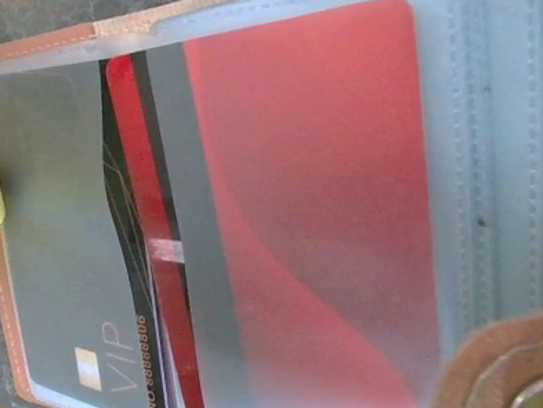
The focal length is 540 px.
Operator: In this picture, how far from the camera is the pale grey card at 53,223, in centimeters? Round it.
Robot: 13 cm.
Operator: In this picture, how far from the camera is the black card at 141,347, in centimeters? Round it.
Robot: 12 cm.
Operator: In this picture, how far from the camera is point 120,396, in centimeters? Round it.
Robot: 13 cm.
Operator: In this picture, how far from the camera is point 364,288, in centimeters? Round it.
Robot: 9 cm.
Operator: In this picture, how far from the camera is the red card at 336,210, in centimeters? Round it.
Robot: 9 cm.
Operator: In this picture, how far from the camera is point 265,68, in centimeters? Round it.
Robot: 9 cm.
